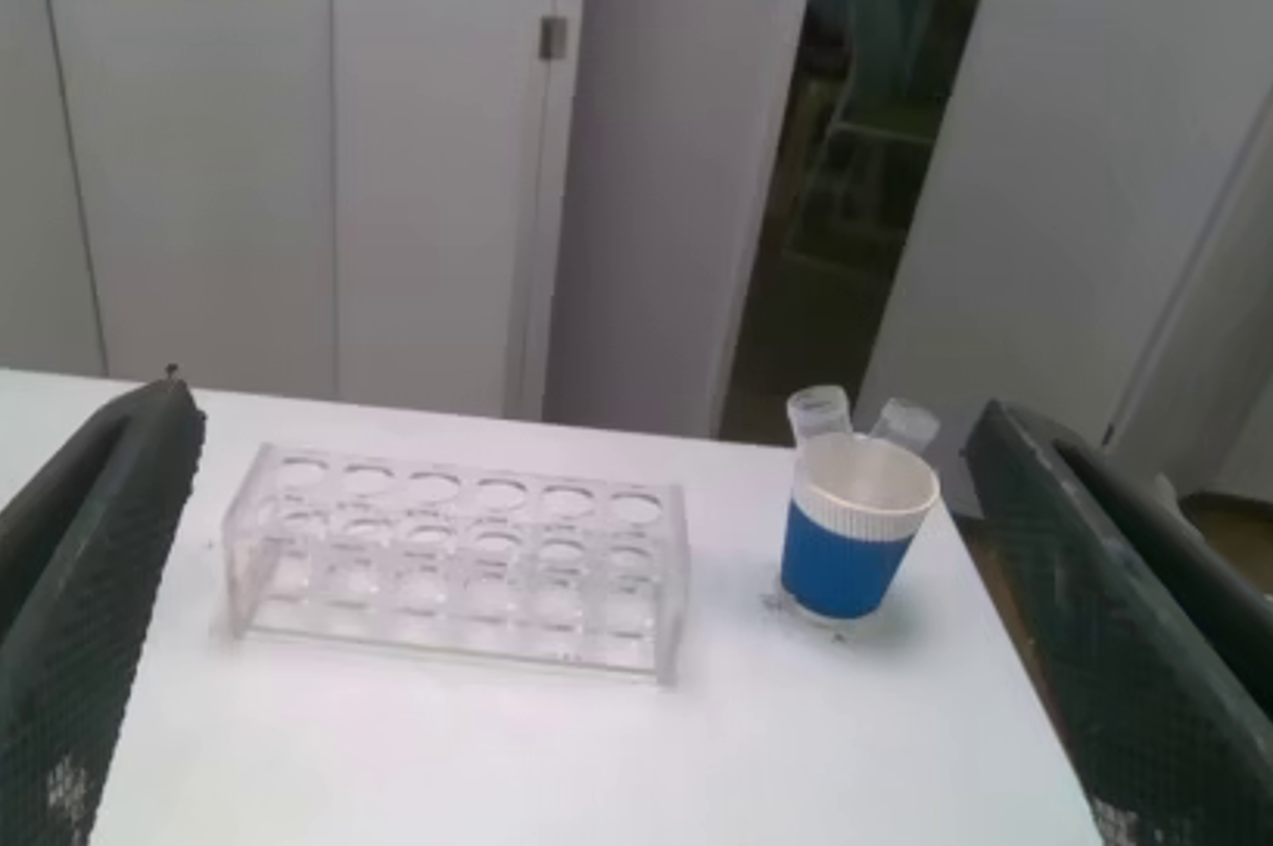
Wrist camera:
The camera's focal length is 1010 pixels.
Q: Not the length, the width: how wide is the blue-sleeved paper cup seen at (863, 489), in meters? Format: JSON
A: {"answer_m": 0.065}
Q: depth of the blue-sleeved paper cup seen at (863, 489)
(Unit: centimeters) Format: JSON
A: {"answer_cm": 56.0}
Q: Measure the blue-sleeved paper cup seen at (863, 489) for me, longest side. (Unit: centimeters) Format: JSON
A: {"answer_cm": 10.2}
